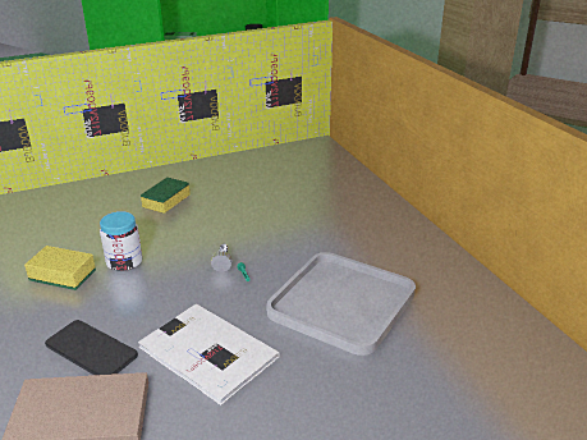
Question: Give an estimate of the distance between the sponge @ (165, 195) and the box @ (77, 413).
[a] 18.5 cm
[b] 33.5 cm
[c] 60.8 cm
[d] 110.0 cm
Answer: c

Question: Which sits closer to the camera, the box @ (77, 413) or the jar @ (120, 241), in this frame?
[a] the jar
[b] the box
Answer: b

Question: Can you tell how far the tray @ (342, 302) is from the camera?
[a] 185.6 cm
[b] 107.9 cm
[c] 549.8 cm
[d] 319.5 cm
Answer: b

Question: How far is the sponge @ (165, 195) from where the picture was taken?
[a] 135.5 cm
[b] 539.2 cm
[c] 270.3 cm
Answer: a

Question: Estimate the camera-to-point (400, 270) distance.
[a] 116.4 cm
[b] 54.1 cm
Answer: a

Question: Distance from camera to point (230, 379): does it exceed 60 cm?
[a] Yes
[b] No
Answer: a

